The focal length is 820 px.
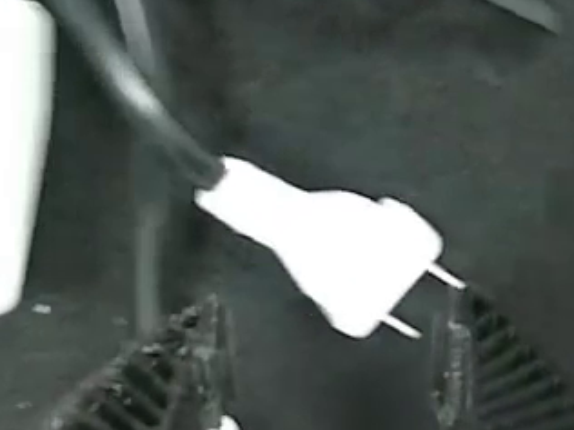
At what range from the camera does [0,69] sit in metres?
0.115

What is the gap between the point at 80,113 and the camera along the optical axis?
0.449ft

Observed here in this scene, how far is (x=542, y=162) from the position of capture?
5.94 inches

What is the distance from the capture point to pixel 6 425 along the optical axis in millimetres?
149

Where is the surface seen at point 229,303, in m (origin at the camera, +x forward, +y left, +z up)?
(0.149, 0.010, -0.016)

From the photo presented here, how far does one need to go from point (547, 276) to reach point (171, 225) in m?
0.072

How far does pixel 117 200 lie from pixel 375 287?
0.046m

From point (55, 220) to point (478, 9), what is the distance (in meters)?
0.081

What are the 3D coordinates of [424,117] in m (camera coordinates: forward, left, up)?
(0.145, -0.024, 0.017)

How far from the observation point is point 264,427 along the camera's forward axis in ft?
0.515

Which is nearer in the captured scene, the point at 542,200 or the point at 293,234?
the point at 293,234

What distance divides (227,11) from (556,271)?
7.9cm

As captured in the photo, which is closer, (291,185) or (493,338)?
(493,338)

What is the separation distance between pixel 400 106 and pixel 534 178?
0.030m

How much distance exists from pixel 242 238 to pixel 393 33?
0.044 meters

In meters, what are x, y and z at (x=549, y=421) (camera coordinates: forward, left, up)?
(0.099, -0.032, -0.025)

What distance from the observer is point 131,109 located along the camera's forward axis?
12.4 centimetres

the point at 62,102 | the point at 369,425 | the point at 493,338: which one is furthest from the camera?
the point at 369,425

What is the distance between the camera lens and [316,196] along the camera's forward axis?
13.6 centimetres

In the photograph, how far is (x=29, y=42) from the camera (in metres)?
0.119

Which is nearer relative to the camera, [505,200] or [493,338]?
[493,338]

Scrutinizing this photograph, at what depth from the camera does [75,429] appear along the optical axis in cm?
9.9

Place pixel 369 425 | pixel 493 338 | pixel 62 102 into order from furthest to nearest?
pixel 369 425 → pixel 62 102 → pixel 493 338
